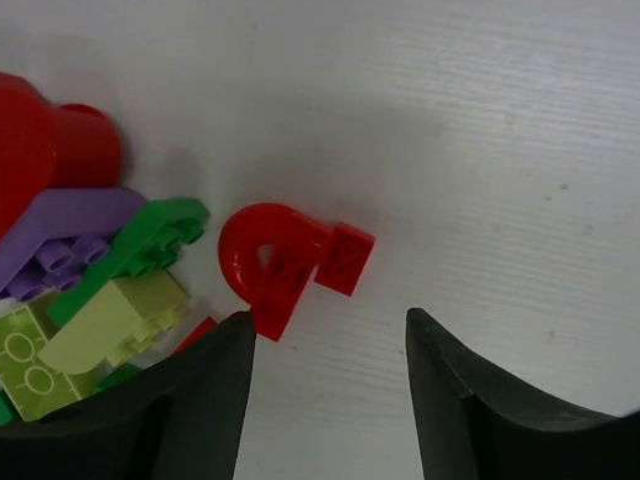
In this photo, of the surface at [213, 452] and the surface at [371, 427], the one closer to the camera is the surface at [213, 452].
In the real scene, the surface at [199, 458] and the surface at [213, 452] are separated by 10 millimeters, point to point.
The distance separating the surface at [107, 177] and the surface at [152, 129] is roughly 27 millimeters.
